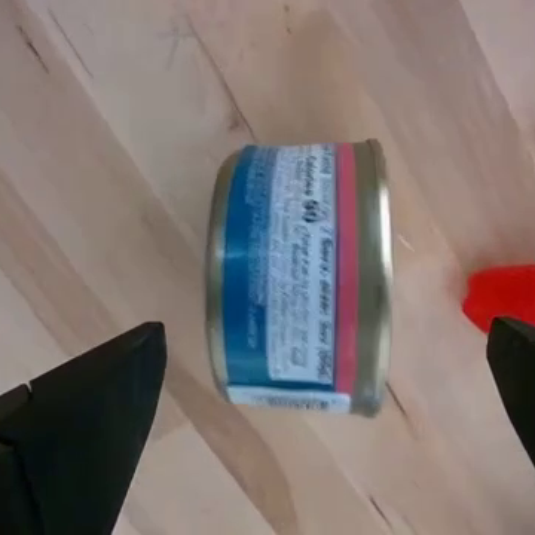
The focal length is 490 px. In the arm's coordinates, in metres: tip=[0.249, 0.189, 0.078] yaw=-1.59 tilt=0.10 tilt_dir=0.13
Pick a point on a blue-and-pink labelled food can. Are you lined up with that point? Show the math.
Blue-and-pink labelled food can: at (300, 222)
Spot straight below the gripper: (337, 332)
Offset right in the image ~ -0.009 m
Offset up in the image ~ 0.026 m
Image right, in the arm's axes = (cos(yaw), sin(yaw)) = (cos(-1.59), sin(-1.59)) = (-0.019, -1.000)
Image up, in the arm's axes = (-sin(yaw), cos(yaw)) = (1.000, -0.019)
Move = offset right * image right + offset up * image up = -0.009 * (-0.019, -1.000) + 0.026 * (1.000, -0.019) = (0.026, 0.009) m
Goal = tip + move = (0.249, 0.189) + (0.026, 0.009) = (0.275, 0.198) m
Length of the move = sqrt(0.026**2 + 0.009**2) = 0.028 m
Lined up (within 0.02 m)? 0.028 >= 0.02, so no
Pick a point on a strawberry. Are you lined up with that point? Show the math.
Strawberry: at (531, 294)
Spot straight below the gripper: (337, 332)
Offset right in the image ~ 0.074 m
Offset up in the image ~ -0.010 m, ignoring height (the point only appears above the landing spot because of the viewpoint)
Image right, in the arm's axes = (cos(yaw), sin(yaw)) = (cos(-1.59), sin(-1.59)) = (-0.019, -1.000)
Image up, in the arm's axes = (-sin(yaw), cos(yaw)) = (1.000, -0.019)
Move = offset right * image right + offset up * image up = 0.074 * (-0.019, -1.000) + (-0.010) * (1.000, -0.019) = (-0.011, -0.074) m
Goal = tip + move = (0.249, 0.189) + (-0.011, -0.074) = (0.238, 0.115) m
Length of the move = sqrt((-0.011)**2 + (-0.074)**2) = 0.075 m
Lined up (within 0.02 m)? 0.075 >= 0.02, so no
